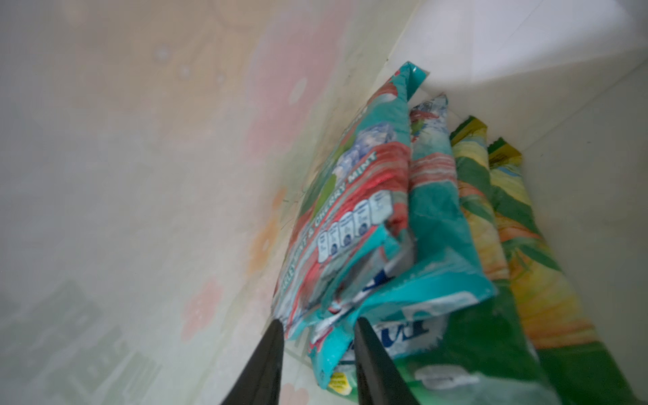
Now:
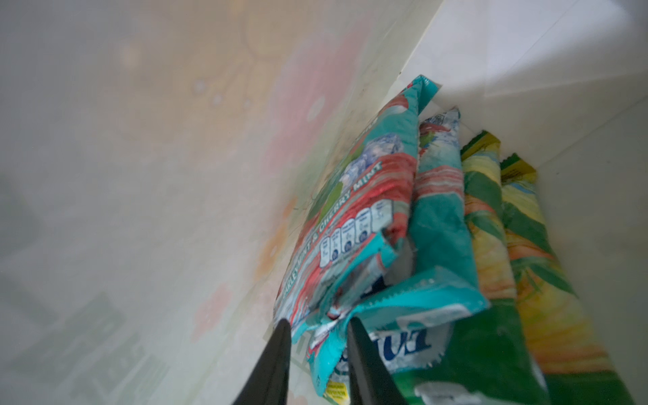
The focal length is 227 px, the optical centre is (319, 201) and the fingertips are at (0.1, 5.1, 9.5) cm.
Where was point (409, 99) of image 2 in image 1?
[398, 87]
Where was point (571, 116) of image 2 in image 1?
[554, 99]
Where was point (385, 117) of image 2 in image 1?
[375, 106]
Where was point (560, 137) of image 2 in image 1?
[543, 120]
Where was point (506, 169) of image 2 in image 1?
[493, 154]
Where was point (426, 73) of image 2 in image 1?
[413, 60]
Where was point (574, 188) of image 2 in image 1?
[558, 168]
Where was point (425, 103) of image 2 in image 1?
[414, 90]
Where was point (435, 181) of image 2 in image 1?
[429, 169]
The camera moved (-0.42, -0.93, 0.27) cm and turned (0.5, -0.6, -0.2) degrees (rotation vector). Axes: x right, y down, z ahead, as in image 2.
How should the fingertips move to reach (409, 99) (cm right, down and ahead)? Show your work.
Same point in image 1: (398, 87)
Lens distortion: small, but non-square pixels can throw off triangulation
Depth by eye ≈ 13.4 cm
Right of the camera ≈ 5.4 cm
Down from the camera ≈ -5.6 cm
From the fingertips = (right, down, depth) - fingertips = (5.4, -5.6, 13.4) - (0.1, 5.1, 9.5) = (5.3, -10.7, 3.9) cm
Would the fingertips close on that exact spot? no
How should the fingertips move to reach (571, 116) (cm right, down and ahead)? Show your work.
Same point in image 1: (554, 99)
Lens distortion: small
With the camera's turn undone = (554, 99) rotated by (-0.5, 0.6, 0.2) degrees = (558, 101)
Disparity in y = 101 - 116 = -15 px
Pixels from centre = 101 - 201 = -100 px
Depth = (focal length × move down - pixels from centre × move ahead) / disparity = (227 × (-0.93) - (-100) × 0.27) / (-15) = (-211.11 - (-27)) / (-15) = -184.11 / (-15) = 12.3 cm
Right of the camera ≈ 13.8 cm
Down from the camera ≈ -4.3 cm
From the fingertips = (right, down, depth) - fingertips = (13.8, -4.3, 12.3) - (0.1, 5.1, 9.5) = (13.7, -9.4, 2.8) cm
Would the fingertips close on that exact spot? no
